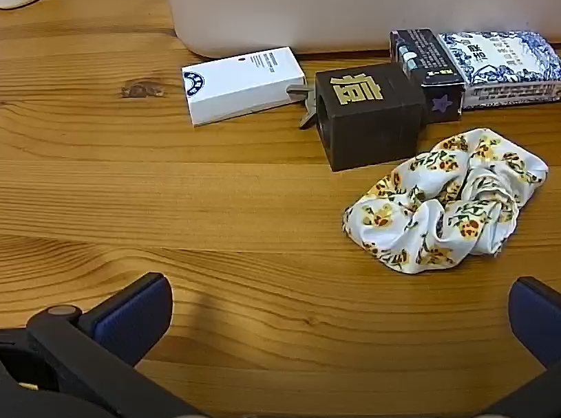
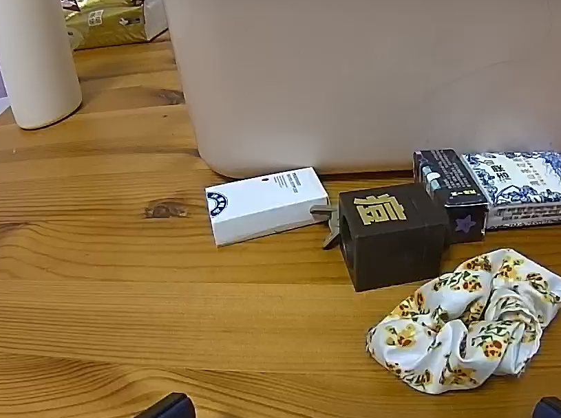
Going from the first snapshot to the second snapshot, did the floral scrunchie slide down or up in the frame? Down
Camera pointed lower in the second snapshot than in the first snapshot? No
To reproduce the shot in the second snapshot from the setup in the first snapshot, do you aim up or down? Up
